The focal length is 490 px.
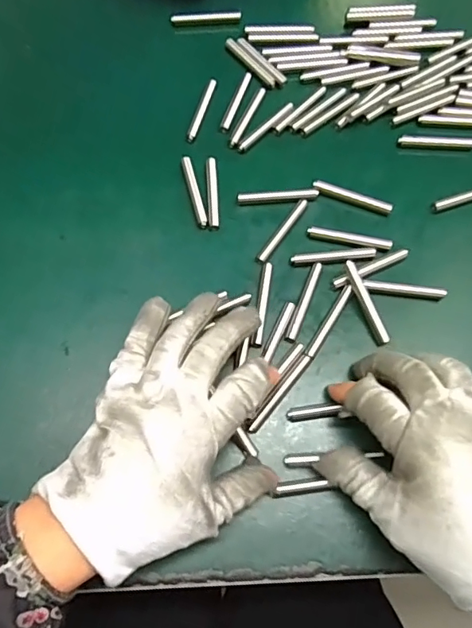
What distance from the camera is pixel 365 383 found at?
10.81 inches

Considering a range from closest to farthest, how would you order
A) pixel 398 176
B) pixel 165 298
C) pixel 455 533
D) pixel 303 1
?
pixel 455 533 → pixel 165 298 → pixel 398 176 → pixel 303 1

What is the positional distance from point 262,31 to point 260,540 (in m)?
0.393

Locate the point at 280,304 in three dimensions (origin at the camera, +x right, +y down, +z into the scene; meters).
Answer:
(0.030, -0.006, 0.327)

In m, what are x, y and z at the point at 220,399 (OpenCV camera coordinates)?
(-0.008, 0.045, 0.260)

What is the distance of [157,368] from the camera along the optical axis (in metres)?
0.272

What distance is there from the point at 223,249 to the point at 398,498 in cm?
19.1

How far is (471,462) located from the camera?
235 mm

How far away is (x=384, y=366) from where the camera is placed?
0.922 feet

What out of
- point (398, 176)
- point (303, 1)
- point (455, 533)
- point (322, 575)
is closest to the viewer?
point (455, 533)

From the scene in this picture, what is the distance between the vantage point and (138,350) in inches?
11.34

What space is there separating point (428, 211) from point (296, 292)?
118 mm

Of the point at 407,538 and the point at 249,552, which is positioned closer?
the point at 407,538

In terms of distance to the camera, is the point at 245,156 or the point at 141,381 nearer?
the point at 141,381

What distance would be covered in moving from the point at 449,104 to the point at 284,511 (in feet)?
1.087

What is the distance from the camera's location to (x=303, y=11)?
26.34 inches

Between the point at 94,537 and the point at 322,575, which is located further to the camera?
the point at 322,575

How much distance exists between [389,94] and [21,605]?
0.412m

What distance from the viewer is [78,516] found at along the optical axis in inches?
9.10

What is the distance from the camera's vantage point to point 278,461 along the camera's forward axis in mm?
293

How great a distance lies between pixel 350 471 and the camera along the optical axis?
26.6cm

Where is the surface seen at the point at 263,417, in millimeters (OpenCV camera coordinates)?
(16, 63, 298)

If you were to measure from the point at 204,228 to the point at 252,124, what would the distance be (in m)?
0.099
